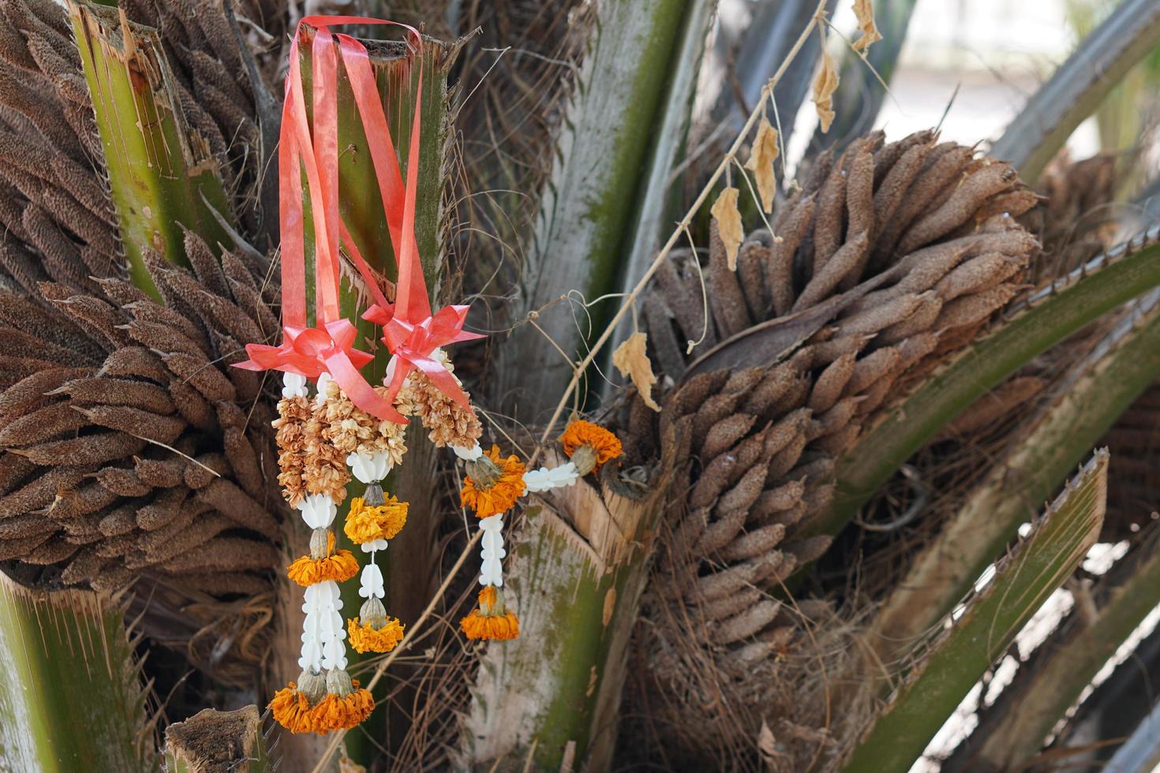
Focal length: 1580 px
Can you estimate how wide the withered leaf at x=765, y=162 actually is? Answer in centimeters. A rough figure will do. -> 2
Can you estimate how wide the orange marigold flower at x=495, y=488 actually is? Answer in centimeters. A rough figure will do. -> 4
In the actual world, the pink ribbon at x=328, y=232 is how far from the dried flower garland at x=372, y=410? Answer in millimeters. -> 108
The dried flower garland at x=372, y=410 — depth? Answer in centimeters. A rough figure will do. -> 92
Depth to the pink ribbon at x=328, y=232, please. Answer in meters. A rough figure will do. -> 0.93
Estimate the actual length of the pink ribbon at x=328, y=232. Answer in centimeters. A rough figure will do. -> 24
